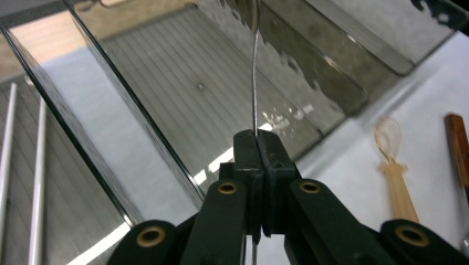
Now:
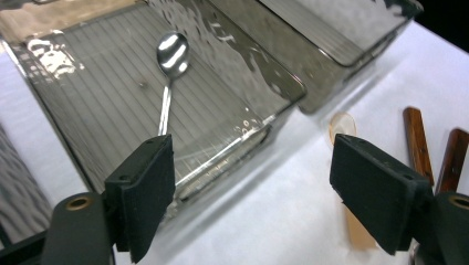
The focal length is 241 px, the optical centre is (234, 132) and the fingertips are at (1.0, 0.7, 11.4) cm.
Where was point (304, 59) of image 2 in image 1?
[357, 66]
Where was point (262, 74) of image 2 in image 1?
[318, 80]
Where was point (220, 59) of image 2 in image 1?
[272, 63]
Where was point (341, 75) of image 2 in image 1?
[393, 83]
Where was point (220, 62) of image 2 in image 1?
[272, 66]
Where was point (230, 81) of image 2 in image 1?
[280, 83]
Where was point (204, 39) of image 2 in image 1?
[256, 43]
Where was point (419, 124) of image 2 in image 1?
[462, 130]
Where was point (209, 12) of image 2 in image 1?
[268, 20]
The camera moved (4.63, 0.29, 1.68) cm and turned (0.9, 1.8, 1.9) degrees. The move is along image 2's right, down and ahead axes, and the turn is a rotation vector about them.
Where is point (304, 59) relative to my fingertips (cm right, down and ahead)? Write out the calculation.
In image 1: (357, 66)
Lens distortion: small
With the camera's turn undone = (357, 66) rotated by (-0.9, -1.8, -1.9) degrees = (345, 67)
Shift in x = 345 - 304 = 41 px
Pixels from centre = 345 - 234 = 111 px
Depth = (focal length · move right - pixels from centre · move ahead) / shift = (241 · 4.63 - 111 · 1.68) / 41 = (1115.83 - 186.48) / 41 = 929.35 / 41 = 22.7 cm
Right of the camera = (x - centre x) · depth / focal length = (304 - 234) · 22.7 / 241 = 6.6 cm
Down from the camera = (y - centre y) · depth / focal length = (59 - 132) · 22.7 / 241 = -6.9 cm
Offset = (right, down, depth) - fingertips = (6.6, -6.9, 22.7) - (1.0, 0.7, 11.4) = (5.6, -7.6, 11.3) cm
Is that point where the fingertips would close? no
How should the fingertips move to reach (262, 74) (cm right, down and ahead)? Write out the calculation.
In image 1: (318, 80)
Lens distortion: small
With the camera's turn undone = (318, 80) rotated by (-0.9, -1.8, -1.9) degrees = (308, 82)
Shift in x = 308 - 262 = 46 px
Pixels from centre = 308 - 234 = 74 px
Depth = (focal length · move right - pixels from centre · move ahead) / shift = (241 · 4.63 - 74 · 1.68) / 46 = (1115.83 - 124.32) / 46 = 991.51 / 46 = 21.6 cm
Right of the camera = (x - centre x) · depth / focal length = (262 - 234) · 21.6 / 241 = 2.5 cm
Down from the camera = (y - centre y) · depth / focal length = (74 - 132) · 21.6 / 241 = -5.2 cm
Offset = (right, down, depth) - fingertips = (2.5, -5.2, 21.6) - (1.0, 0.7, 11.4) = (1.5, -5.9, 10.2) cm
Is that point where the fingertips would close? no
